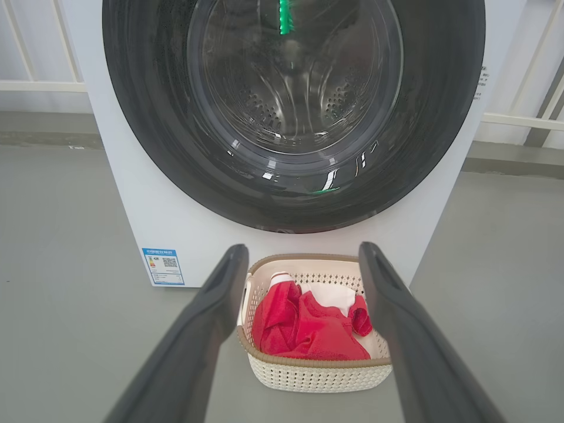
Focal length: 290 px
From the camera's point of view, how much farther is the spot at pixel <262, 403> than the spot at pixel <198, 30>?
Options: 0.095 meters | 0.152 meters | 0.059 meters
0.095 meters
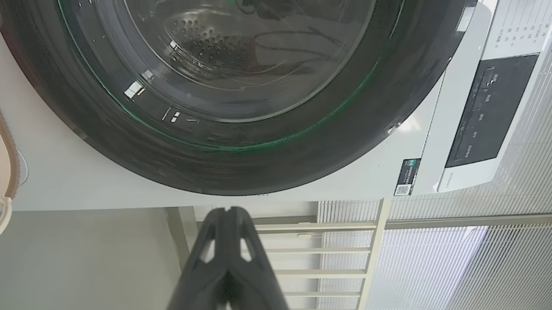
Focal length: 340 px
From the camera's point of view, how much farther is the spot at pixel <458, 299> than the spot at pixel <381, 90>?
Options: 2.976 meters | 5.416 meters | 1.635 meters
1.635 meters
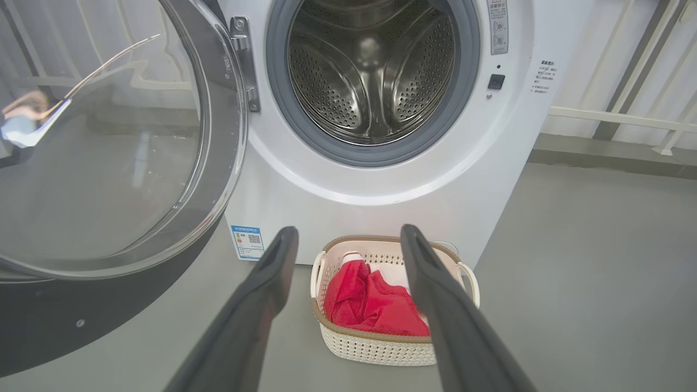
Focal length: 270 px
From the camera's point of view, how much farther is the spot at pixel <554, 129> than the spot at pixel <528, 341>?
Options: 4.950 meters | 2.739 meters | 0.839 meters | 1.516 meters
0.839 meters
